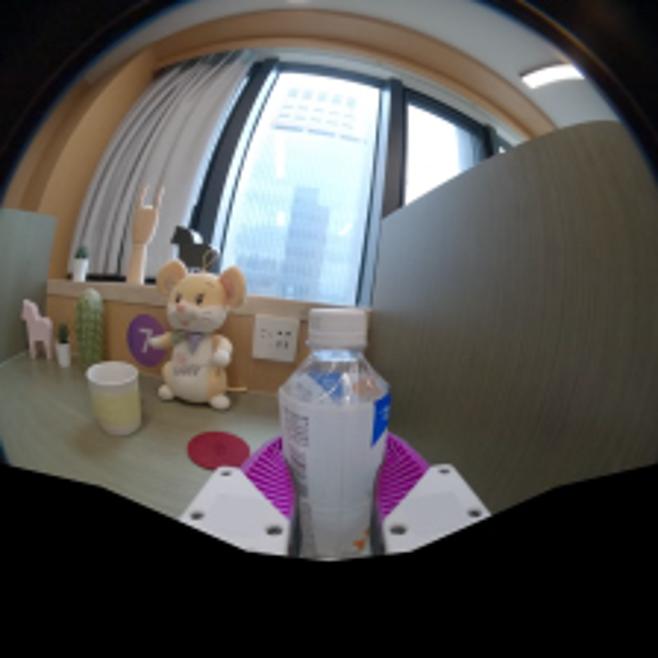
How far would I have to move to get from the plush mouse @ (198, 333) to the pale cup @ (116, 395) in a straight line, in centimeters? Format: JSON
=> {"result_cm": 20}
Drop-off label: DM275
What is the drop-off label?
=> It's DM275.
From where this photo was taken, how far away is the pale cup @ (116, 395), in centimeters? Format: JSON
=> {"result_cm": 24}
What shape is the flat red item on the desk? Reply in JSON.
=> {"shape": "round"}
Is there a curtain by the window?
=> Yes, a pale curtain hangs to the left of the window.
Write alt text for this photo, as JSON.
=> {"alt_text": "A gripper holds a bottle with a white cap at a desk by a window, with a plush mouse, a cup and small ornaments nearby."}
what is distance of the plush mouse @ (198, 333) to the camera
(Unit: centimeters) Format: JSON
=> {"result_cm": 41}
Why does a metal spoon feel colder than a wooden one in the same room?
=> Metal conducts heat away from your hand faster than wood does.
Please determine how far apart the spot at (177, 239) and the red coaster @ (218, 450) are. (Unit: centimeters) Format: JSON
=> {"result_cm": 50}
